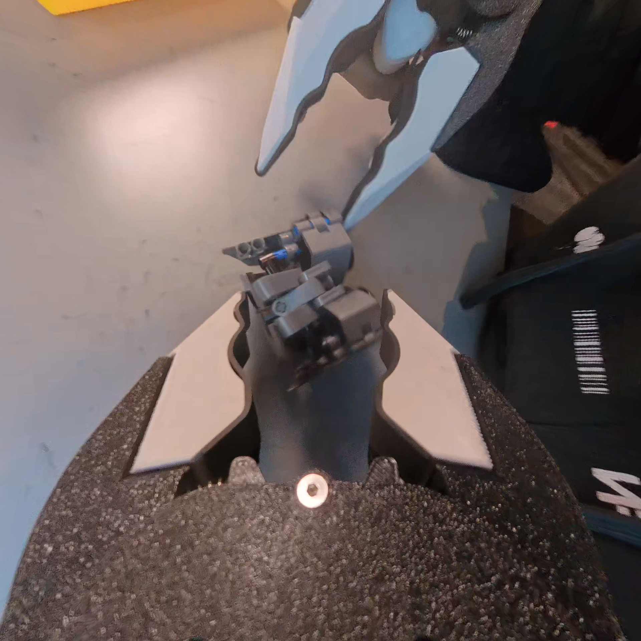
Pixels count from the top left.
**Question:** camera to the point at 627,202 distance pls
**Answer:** around 171 millimeters

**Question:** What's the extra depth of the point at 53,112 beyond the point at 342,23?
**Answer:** around 38 millimeters

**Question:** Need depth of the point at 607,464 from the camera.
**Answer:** around 129 millimeters

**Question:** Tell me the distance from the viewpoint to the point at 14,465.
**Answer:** around 116 millimeters

